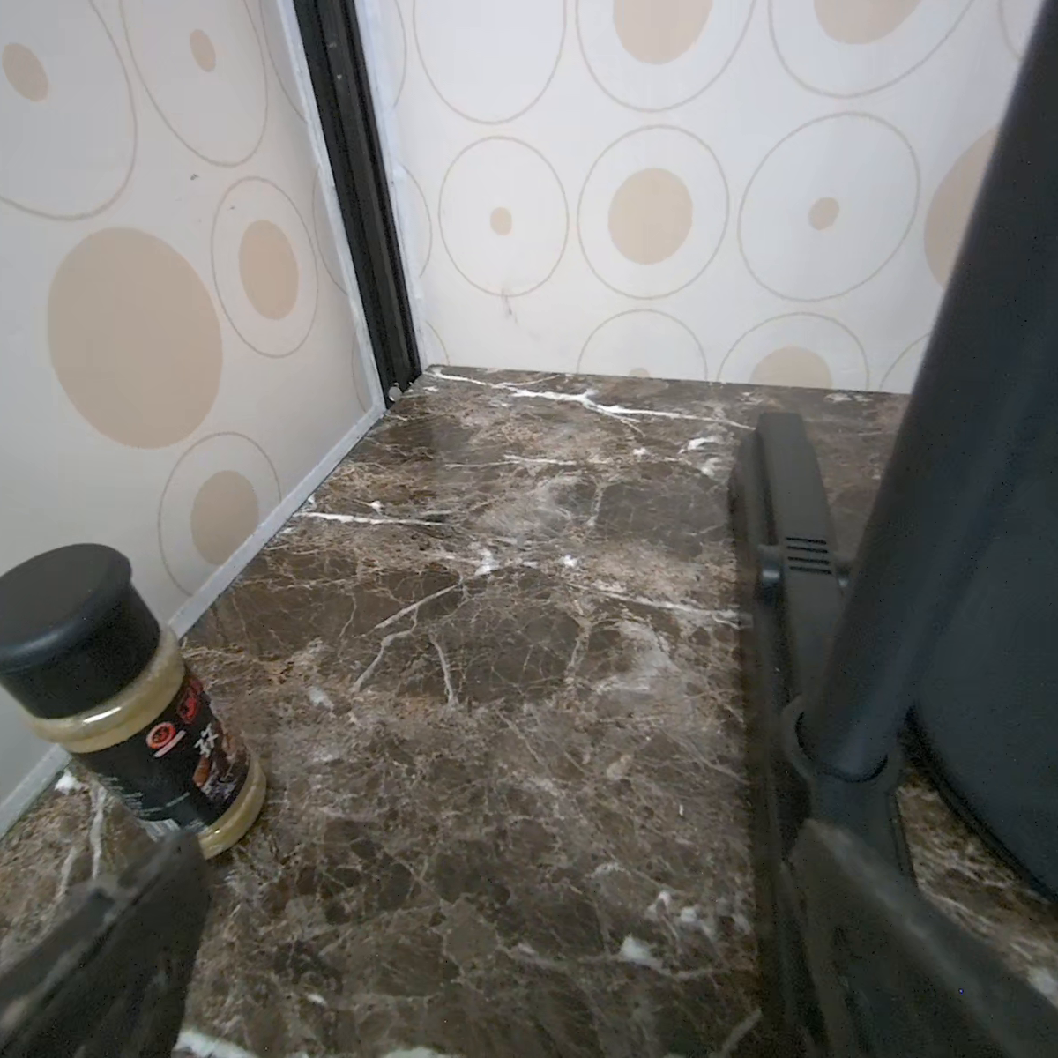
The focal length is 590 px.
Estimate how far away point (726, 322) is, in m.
0.442
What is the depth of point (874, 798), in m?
0.158
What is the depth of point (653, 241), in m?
0.427
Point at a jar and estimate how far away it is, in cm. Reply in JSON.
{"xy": [114, 686], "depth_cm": 15.9}
